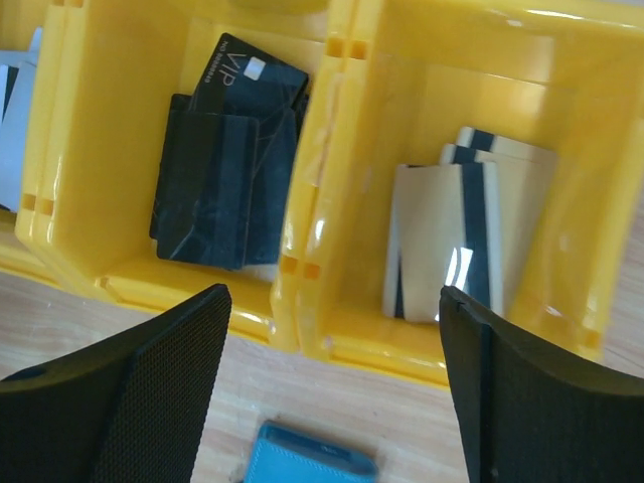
pixel (355, 213) camera distance ... 23 centimeters.
camera range gap pixel (439, 255) over pixel (57, 150) ... 4 centimeters.
camera-to-pixel (206, 301) distance ... 13 centimeters.
